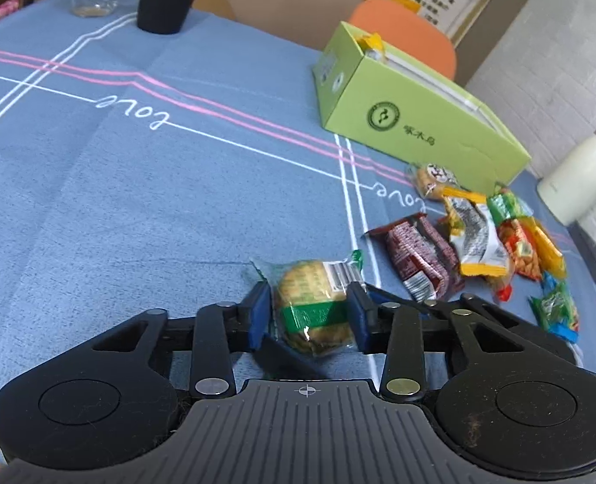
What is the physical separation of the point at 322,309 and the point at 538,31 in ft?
4.06

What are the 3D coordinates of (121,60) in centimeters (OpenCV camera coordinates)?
(-18.0, -17.6, 25.2)

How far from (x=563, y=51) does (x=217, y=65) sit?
1.03 metres

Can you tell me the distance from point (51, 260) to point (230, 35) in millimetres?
398

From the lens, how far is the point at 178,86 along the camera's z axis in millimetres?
261

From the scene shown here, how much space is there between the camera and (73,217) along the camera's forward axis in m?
0.15

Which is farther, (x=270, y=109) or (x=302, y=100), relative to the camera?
(x=302, y=100)

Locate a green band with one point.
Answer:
[313, 317]

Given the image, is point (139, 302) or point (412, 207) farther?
point (412, 207)

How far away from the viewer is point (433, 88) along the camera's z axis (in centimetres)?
42.6

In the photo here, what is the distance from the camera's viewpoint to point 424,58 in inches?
28.31

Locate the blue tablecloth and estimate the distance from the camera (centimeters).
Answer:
(130, 186), 18.0 centimeters

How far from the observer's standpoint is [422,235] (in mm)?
231

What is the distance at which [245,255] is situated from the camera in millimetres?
188

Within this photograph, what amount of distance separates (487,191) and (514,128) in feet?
2.23

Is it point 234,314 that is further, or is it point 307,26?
point 307,26

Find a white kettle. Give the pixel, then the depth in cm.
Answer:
(583,178), 48.6 cm

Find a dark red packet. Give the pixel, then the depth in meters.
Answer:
(417, 252), 0.218 meters

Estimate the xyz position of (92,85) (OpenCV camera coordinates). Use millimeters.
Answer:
(-181, -131, 216)

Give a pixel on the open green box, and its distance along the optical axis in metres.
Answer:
(413, 117), 0.306 metres

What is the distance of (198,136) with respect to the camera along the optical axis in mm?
233

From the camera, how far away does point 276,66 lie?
0.38 m
